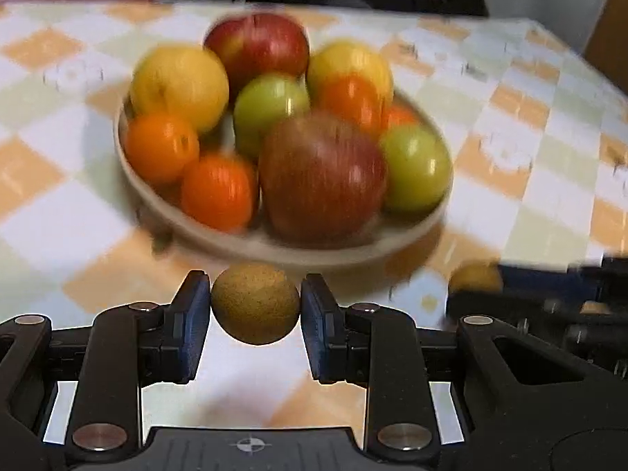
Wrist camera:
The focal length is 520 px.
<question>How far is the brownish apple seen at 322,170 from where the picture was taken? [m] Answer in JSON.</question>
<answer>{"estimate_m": 0.225}</answer>
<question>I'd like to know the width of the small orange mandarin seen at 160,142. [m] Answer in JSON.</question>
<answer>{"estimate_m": 0.038}</answer>
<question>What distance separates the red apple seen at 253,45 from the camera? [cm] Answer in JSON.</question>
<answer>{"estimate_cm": 30.8}</answer>
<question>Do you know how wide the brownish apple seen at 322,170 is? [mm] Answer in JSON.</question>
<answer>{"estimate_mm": 59}</answer>
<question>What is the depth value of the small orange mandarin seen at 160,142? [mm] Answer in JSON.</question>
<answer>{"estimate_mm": 250}</answer>
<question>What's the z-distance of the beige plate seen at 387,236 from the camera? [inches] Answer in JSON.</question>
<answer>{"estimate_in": 10.2}</answer>
